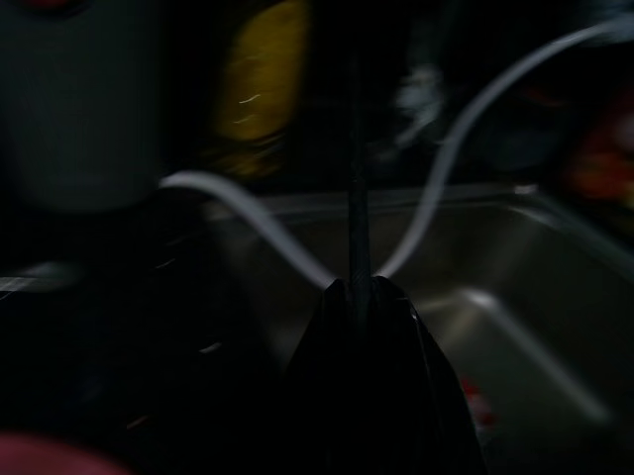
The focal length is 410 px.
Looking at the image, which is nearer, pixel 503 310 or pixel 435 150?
pixel 435 150

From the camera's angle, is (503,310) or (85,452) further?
(503,310)

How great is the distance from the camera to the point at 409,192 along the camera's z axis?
498 millimetres

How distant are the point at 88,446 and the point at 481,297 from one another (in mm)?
585

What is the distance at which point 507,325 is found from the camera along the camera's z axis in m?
0.621

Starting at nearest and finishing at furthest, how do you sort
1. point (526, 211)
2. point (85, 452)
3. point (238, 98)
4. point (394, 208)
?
point (85, 452)
point (238, 98)
point (394, 208)
point (526, 211)

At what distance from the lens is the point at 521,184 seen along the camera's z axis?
61.6 centimetres

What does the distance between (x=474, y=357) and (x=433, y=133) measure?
0.339 meters

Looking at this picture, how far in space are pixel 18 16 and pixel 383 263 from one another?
412mm

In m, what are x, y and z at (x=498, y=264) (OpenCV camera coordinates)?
(0.278, 0.051, 0.619)

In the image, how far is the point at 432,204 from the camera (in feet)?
1.691

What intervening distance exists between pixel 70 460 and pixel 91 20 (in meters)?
0.218

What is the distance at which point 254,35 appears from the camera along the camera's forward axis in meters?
0.341

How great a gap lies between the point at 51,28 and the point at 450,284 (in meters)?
0.577

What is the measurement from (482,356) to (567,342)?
117 millimetres

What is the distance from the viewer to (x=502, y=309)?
62.8 cm

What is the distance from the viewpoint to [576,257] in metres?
0.554

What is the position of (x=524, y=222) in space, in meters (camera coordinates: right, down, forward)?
(0.304, -0.014, 0.590)

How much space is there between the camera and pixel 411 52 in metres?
0.453

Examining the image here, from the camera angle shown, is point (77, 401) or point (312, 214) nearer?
point (77, 401)

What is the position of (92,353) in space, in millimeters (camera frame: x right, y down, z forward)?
(-123, 66, 215)

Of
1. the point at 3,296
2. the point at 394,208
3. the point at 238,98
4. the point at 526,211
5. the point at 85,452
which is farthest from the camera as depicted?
the point at 526,211

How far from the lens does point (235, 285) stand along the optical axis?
0.940ft
